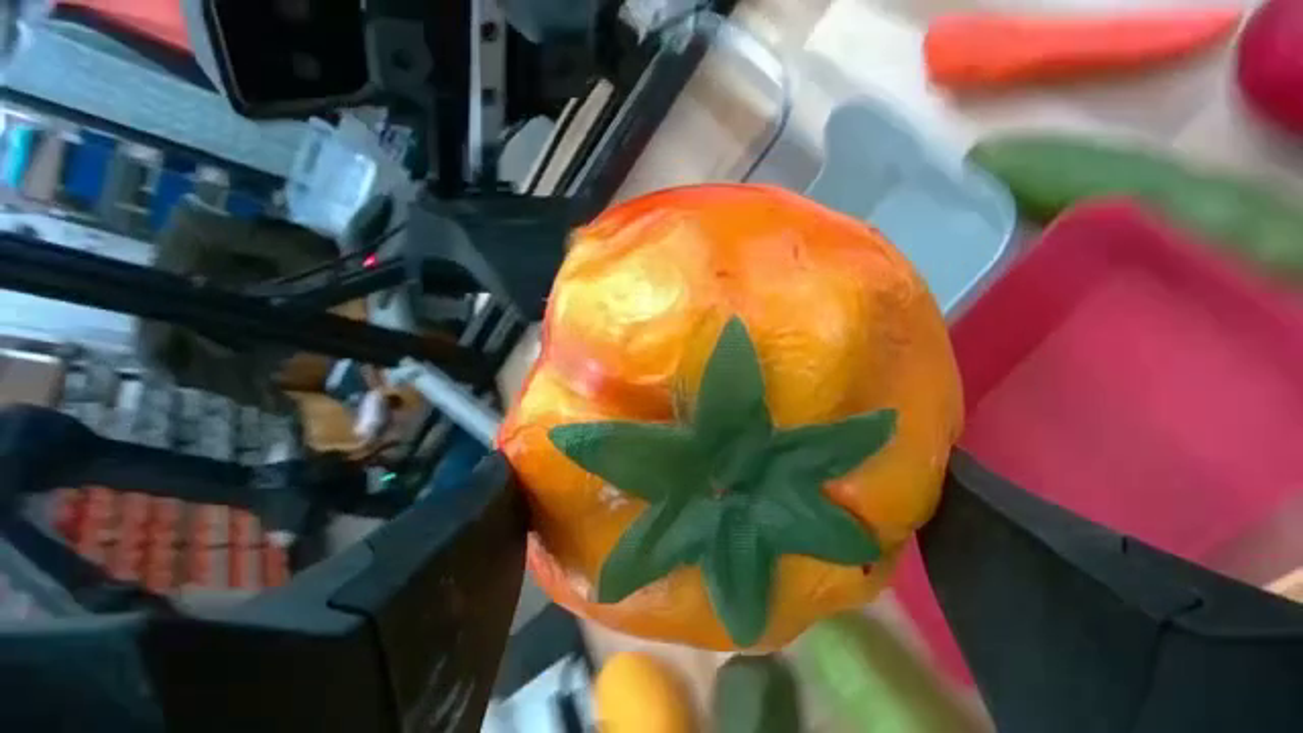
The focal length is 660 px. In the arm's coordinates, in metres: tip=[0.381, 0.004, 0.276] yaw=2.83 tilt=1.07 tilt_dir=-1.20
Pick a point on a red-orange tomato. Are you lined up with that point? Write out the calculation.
Red-orange tomato: at (735, 416)
Spot straight below the gripper: (724, 482)
Offset right in the image: about 0.019 m
Offset up in the image: about 0.003 m
Image right, in the arm's axes = (cos(yaw), sin(yaw)) = (cos(2.83), sin(2.83)) = (-0.952, 0.307)
Image up, in the arm's axes = (-sin(yaw), cos(yaw)) = (-0.307, -0.952)
Move = offset right * image right + offset up * image up = 0.019 * (-0.952, 0.307) + 0.003 * (-0.307, -0.952) = (-0.019, 0.003) m
Target = tip + move = (0.381, 0.004) + (-0.019, 0.003) = (0.362, 0.007) m
Distance to move = sqrt((-0.019)^2 + 0.003^2) = 0.019 m
Lined up (within 0.02 m)? 0.019 < 0.02, so yes
